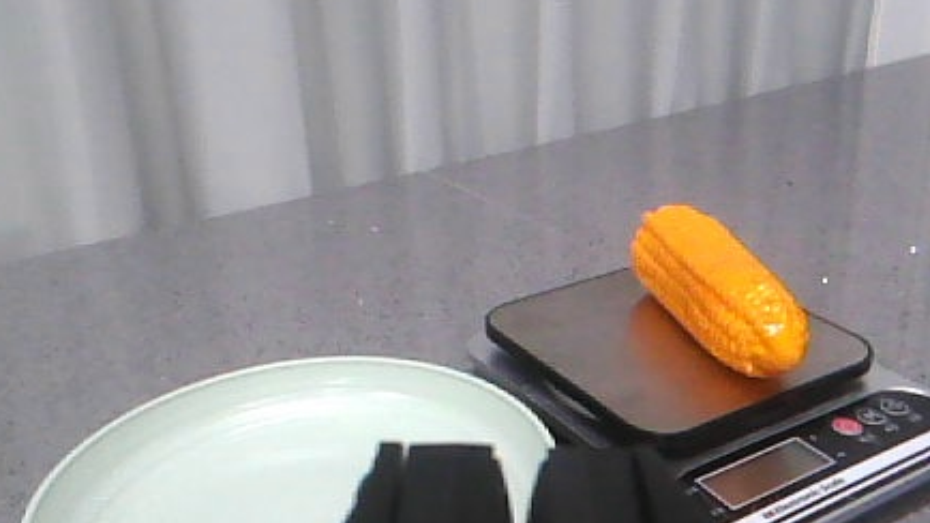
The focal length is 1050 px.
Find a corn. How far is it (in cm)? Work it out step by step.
Location: (727, 301)
Edge pixels: (684, 325), (754, 256)
Apparent size = √((754 - 684)² + (325 - 256)²) = 98 px
Real size ≈ 4.5 cm
Depth = focal length · real size / apparent size = 1050 · 4.5 / 98 = 48.2 cm
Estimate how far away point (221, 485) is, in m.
0.441
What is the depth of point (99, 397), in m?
0.526
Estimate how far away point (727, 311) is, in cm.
45.8
